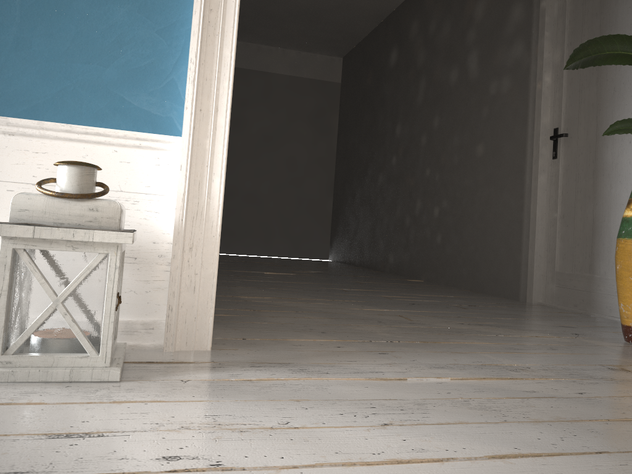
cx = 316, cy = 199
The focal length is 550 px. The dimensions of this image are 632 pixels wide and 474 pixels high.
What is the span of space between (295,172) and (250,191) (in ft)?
2.36

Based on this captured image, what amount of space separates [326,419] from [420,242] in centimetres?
424

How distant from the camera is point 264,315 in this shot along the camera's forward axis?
227 cm

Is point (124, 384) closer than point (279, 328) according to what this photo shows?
Yes

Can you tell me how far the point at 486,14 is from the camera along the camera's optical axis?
4396 mm

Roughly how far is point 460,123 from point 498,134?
1.95 ft

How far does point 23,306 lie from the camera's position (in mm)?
1169

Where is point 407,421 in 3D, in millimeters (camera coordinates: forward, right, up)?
(1055, 176, -429)

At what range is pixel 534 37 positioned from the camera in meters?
3.79

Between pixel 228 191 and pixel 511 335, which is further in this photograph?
pixel 228 191

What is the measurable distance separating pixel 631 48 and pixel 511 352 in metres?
1.06

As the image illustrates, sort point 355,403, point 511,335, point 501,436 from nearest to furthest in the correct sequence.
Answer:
point 501,436 → point 355,403 → point 511,335

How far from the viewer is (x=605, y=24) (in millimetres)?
3323

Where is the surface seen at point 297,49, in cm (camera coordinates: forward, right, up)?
(789, -26, 217)

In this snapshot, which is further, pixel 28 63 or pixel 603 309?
pixel 603 309

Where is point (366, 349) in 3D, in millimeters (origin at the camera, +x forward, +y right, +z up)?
(1722, 161, -471)

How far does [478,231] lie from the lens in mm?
4228

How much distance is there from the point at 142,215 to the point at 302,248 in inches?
250

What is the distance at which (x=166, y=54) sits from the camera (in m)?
1.57

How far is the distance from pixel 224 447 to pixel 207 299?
2.35 feet

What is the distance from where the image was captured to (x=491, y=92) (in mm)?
4222

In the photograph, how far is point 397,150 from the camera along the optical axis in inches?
230

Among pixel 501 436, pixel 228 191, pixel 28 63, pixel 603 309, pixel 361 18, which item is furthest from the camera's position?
pixel 228 191
